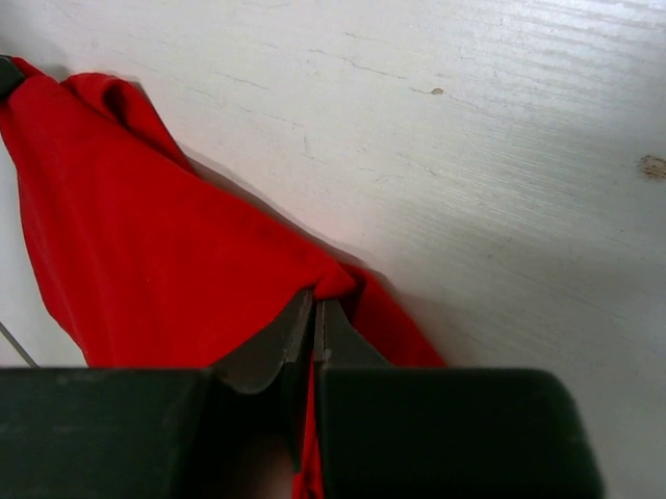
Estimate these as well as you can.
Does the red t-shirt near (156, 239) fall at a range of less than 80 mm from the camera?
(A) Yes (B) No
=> (B)
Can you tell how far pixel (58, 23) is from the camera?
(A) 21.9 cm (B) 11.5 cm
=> (A)
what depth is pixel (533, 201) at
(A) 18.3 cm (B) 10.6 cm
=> (B)
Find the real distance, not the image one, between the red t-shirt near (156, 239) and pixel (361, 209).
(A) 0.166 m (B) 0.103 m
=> (B)
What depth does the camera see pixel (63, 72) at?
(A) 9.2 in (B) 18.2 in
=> (A)
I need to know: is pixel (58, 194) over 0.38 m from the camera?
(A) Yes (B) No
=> (B)
